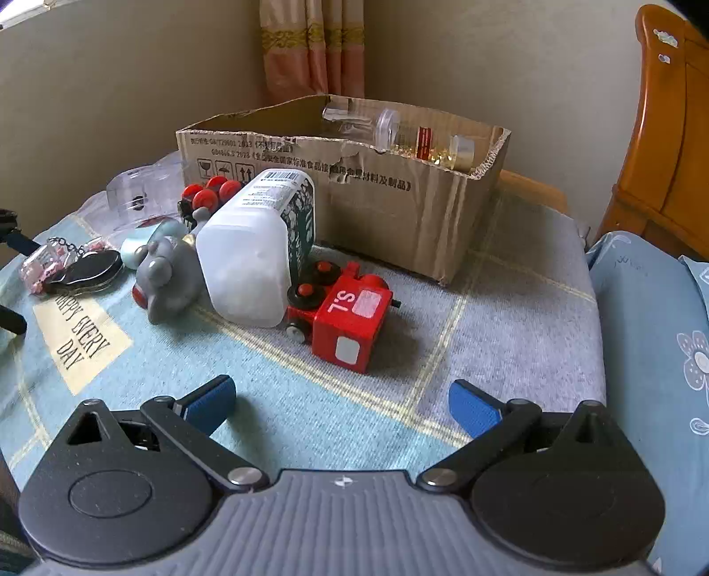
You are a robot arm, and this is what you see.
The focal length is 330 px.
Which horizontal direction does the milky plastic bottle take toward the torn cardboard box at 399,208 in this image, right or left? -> right
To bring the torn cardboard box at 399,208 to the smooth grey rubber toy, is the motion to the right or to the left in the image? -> left
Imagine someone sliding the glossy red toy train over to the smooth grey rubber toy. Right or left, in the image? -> left
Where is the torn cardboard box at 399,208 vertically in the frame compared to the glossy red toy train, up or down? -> up
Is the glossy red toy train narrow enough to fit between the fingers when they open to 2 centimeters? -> no
